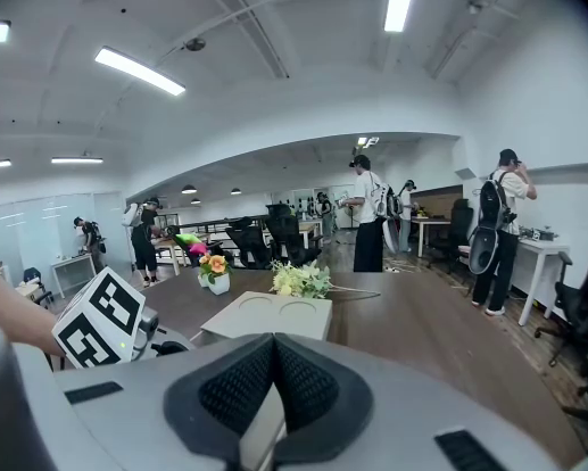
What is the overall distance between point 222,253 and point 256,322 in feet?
7.244

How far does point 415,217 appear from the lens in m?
3.318

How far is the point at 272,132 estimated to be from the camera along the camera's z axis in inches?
102.62

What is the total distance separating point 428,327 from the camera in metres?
0.311

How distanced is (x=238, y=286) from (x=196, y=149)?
3.509 metres

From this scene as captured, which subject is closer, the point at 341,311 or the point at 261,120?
the point at 341,311

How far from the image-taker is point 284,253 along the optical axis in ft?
6.935

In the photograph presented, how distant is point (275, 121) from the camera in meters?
2.563

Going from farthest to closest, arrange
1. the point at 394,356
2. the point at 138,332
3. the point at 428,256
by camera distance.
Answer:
the point at 428,256 → the point at 394,356 → the point at 138,332

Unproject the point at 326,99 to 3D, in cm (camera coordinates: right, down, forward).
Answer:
(54.2, -211.2, 231.8)

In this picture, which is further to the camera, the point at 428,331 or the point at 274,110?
the point at 274,110

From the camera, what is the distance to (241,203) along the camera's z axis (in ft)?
15.748

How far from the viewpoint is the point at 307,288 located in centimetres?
45.3

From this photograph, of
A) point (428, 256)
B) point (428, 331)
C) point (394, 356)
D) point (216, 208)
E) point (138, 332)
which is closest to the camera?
point (138, 332)

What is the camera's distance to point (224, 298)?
52.0cm

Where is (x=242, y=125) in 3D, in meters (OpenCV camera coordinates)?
(-0.858, -1.948, 2.691)

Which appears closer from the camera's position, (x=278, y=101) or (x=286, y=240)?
(x=286, y=240)

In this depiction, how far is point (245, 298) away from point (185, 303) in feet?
0.823

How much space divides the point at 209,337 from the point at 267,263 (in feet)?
6.297

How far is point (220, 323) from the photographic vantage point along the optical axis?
1.005 ft

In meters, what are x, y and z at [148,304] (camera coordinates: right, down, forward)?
(-0.520, 0.240, 0.459)

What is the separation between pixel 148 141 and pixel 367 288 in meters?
5.334

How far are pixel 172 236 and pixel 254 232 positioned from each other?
3.891ft
